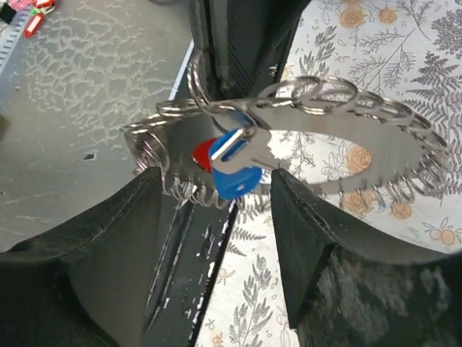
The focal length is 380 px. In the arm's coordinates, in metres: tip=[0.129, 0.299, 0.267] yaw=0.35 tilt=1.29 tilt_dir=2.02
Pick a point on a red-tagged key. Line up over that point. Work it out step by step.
Red-tagged key: pixel (200, 147)
Where the gripper would land: (215, 177)
Gap right in the image ≈ -0.007 m
Gap up in the image ≈ 0.014 m
Image right, in the arm's axes = (cos(yaw), sin(yaw)) = (cos(0.35), sin(0.35)) = (0.939, 0.343)
Image up, in the arm's axes = (-sin(yaw), cos(yaw)) = (-0.343, 0.939)
Move = gap right × image right + gap up × image up = -0.007 × (0.939, 0.343) + 0.014 × (-0.343, 0.939) = (-0.011, 0.011) m
Goal = tip + move = (0.129, 0.299) + (-0.011, 0.011) = (0.118, 0.310) m
Length of the move = √((-0.011)² + 0.011²) = 0.016 m
Lined up before moving (within 0.02 m)? 0.016 < 0.02, so yes
